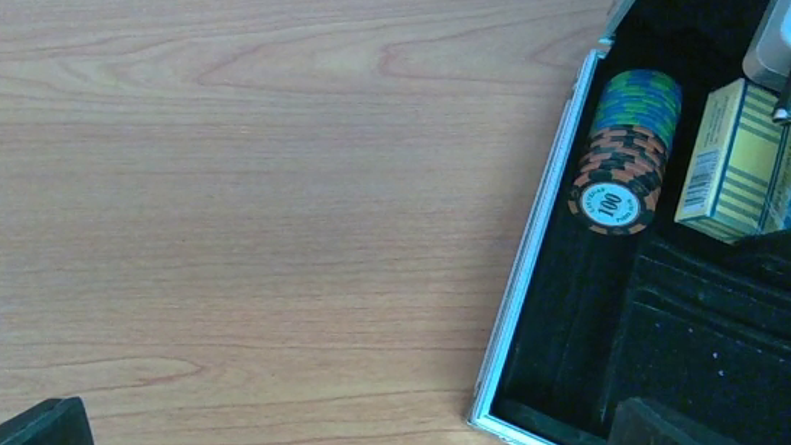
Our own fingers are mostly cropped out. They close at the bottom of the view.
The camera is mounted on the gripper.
Q1. How much lateral travel brings the tool tip in line with the case @ x=687, y=321?
A1. right 6.3 in

Q2. What's the remaining forward stroke to the case @ x=687, y=321?
A2. approximately 6.0 in

